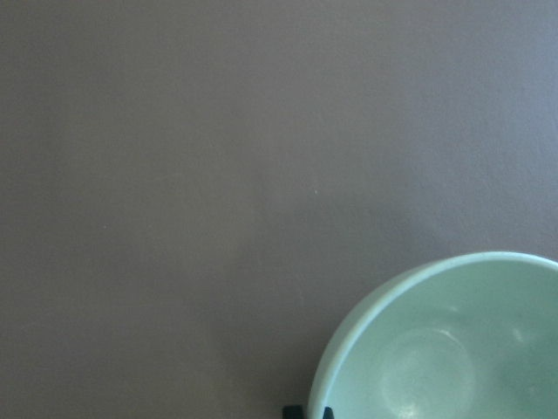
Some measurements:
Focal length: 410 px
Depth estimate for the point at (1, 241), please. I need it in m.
about 0.182 m
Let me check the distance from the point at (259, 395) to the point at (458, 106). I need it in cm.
about 17.9 cm
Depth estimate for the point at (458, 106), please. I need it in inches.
about 8.5 in
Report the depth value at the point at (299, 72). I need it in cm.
about 20.6 cm
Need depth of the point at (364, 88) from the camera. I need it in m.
about 0.210 m
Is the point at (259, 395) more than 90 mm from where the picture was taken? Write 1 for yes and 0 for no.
1
